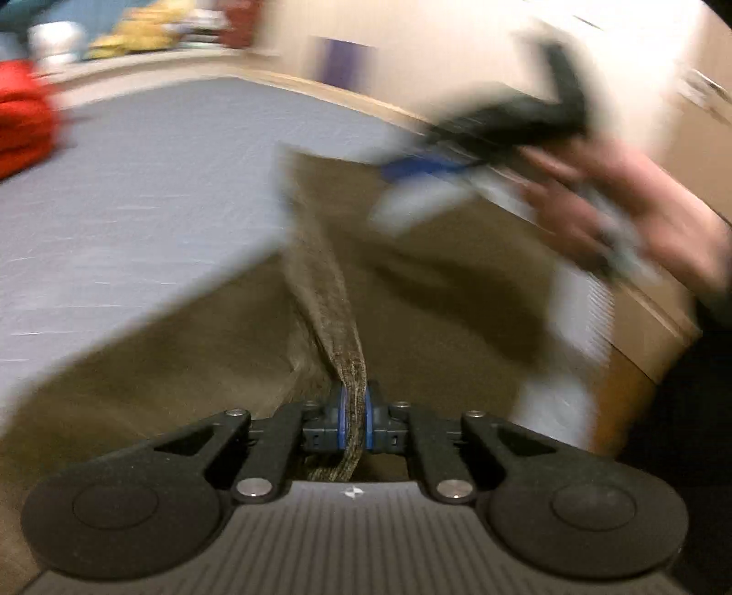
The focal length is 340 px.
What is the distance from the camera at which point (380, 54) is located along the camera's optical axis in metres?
1.20

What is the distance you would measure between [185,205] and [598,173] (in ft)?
1.49

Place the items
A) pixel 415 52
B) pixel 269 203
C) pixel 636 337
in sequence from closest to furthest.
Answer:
pixel 269 203
pixel 636 337
pixel 415 52

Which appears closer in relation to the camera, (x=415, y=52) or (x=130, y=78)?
(x=130, y=78)

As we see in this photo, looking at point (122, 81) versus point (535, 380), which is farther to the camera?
point (122, 81)

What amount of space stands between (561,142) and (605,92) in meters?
1.15

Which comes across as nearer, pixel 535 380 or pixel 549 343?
pixel 535 380

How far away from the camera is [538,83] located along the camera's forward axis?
3.026ft

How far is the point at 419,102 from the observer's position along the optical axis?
123.1 cm

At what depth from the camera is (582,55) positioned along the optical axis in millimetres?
757

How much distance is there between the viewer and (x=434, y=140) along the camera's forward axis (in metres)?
0.23

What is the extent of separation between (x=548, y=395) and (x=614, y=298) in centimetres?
103.8

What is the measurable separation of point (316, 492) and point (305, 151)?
25.53 inches

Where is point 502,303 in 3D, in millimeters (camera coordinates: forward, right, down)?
(382, 175, -5)

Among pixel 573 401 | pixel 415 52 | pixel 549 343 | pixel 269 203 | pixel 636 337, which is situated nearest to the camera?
pixel 573 401

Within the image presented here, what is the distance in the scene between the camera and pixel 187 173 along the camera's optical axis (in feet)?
1.53

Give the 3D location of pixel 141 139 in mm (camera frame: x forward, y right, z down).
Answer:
(551, -454, -353)

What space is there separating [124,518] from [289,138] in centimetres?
74.2

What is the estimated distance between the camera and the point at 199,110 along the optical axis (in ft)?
2.43

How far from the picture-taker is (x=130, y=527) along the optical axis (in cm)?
4.2

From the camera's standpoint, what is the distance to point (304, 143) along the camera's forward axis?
64.6 cm

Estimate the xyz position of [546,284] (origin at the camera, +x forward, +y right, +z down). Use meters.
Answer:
(0.446, 0.279, -0.033)

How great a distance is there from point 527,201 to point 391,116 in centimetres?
87.0
